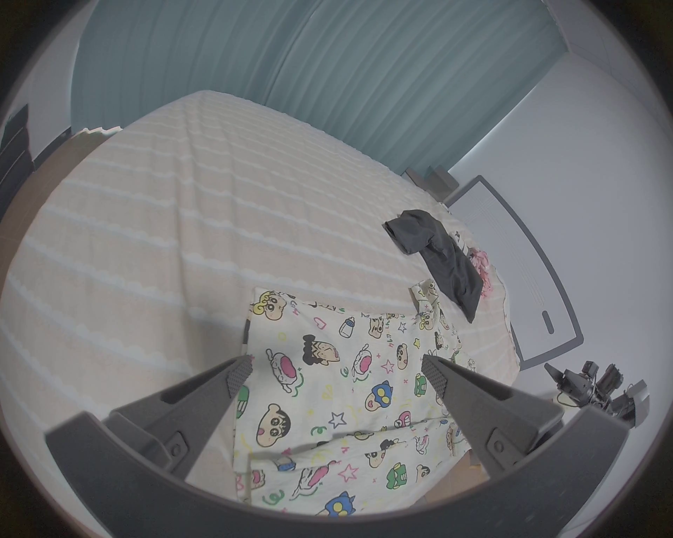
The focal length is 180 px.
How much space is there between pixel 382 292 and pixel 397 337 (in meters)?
0.10

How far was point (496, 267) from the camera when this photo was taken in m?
1.06

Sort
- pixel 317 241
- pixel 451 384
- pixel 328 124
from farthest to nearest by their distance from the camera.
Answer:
pixel 328 124 → pixel 317 241 → pixel 451 384

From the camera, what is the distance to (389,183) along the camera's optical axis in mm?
909

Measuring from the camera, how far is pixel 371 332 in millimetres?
317

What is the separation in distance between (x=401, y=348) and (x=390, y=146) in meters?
1.51

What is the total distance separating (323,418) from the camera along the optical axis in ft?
0.64

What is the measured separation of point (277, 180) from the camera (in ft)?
1.36

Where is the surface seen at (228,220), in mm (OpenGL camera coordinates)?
(-187, 85, -282)

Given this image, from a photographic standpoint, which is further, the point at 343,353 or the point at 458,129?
the point at 458,129

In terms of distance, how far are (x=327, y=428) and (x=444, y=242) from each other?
2.165 feet

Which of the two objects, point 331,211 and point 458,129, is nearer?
point 331,211

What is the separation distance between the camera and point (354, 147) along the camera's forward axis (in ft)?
4.06

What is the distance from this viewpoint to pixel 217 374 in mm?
61

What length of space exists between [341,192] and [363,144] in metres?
1.00

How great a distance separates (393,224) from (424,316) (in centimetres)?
30.3

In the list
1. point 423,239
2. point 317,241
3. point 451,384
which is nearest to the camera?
point 451,384

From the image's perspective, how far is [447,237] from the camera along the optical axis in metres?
0.63

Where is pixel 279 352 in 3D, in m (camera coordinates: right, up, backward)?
(-0.073, -0.107, -0.216)

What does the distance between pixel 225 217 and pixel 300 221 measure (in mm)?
151

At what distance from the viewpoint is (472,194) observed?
4.236ft

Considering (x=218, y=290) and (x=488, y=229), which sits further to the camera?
(x=488, y=229)

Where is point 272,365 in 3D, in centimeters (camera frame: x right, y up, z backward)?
(-7.8, -11.9, -20.1)
